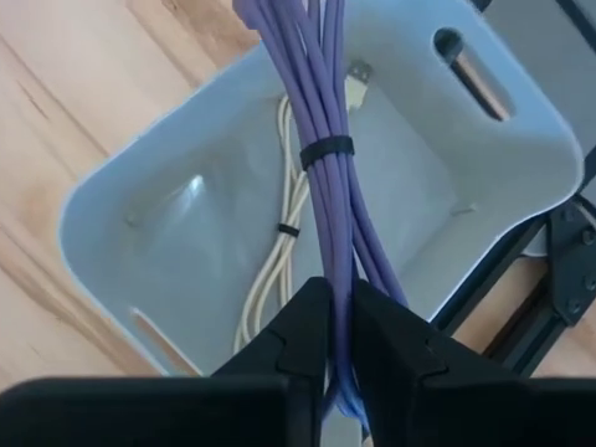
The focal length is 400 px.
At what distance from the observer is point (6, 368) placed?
18.3cm

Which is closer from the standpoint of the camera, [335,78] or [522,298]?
[335,78]

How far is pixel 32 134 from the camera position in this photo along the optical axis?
0.642 ft

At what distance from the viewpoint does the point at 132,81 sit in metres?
0.210

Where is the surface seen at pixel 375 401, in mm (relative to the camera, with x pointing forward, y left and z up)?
(81, -16, -36)

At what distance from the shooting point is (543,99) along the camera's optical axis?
0.182 meters

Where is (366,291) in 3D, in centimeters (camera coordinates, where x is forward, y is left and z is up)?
(9.4, -1.6, -1.6)

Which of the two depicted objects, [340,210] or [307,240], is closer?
[340,210]

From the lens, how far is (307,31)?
100 millimetres

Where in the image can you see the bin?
(126, 211)

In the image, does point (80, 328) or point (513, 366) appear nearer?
point (80, 328)

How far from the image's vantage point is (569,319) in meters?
0.240

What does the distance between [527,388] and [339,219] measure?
0.065m

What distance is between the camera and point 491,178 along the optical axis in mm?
230

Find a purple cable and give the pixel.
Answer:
[318,112]

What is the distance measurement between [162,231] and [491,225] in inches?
6.56

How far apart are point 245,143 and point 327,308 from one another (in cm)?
15.1

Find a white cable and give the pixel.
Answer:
(275, 267)

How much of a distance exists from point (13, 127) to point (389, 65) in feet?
0.649

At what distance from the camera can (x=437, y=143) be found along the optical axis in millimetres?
244
